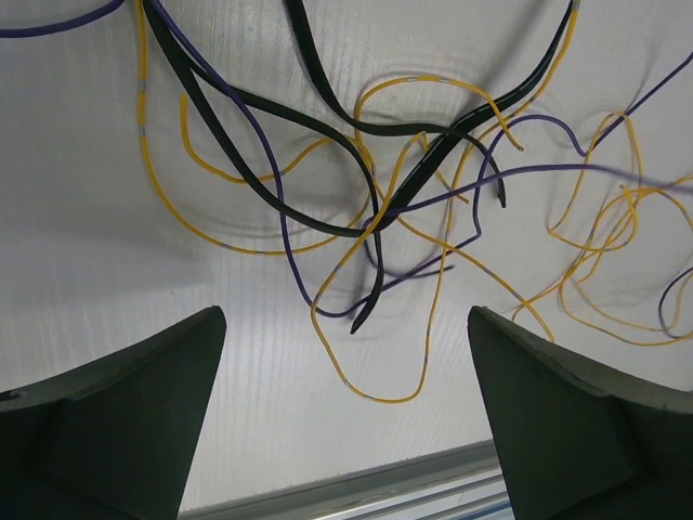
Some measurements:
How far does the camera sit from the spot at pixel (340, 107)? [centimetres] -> 14.6 cm.
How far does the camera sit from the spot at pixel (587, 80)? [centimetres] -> 18.3 cm.
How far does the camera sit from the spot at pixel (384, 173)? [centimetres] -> 16.8 cm.
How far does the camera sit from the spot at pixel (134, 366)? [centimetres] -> 9.1 cm.
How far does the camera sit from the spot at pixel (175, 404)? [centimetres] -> 10.8 cm.
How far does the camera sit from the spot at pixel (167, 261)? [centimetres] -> 15.3 cm.
